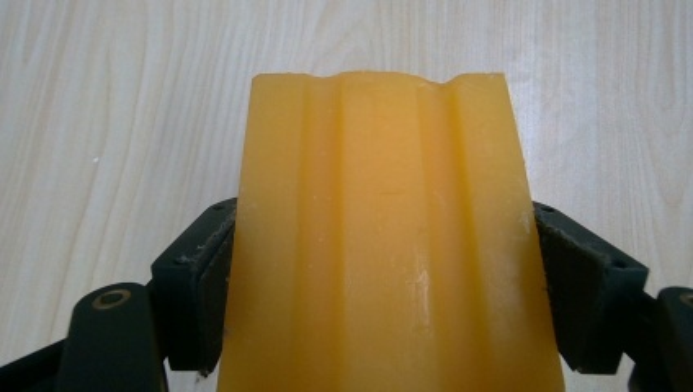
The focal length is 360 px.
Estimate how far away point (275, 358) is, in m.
0.070
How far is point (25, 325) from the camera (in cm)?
17.9
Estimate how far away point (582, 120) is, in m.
0.184
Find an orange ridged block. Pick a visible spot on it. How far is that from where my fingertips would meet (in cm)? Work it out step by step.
Where the fingertips would meet: at (376, 219), depth ≈ 11.4 cm
Orange ridged block: at (388, 299), depth ≈ 7.3 cm
Forward = object depth - fingertip depth = 7.3 - 11.4 = -4.1 cm
Right of the fingertips ≈ -0.1 cm
Down from the fingertips ≈ 1.4 cm
Distance = √(forward² + right² + down²) = √((-4.1)² + (-0.1)² + 1.4²) = 4.3 cm
